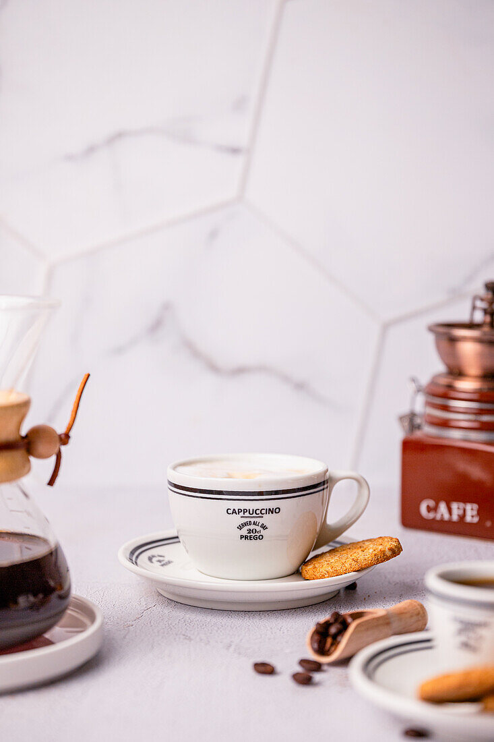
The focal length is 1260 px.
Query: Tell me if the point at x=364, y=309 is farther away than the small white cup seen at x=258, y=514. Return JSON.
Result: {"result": true}
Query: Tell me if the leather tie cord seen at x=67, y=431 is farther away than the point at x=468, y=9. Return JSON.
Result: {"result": false}
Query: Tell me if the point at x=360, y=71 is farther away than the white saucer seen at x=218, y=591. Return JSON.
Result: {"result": true}
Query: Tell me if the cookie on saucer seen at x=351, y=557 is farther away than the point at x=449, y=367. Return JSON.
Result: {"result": false}
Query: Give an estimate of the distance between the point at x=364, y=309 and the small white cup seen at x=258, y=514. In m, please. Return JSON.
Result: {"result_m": 0.407}
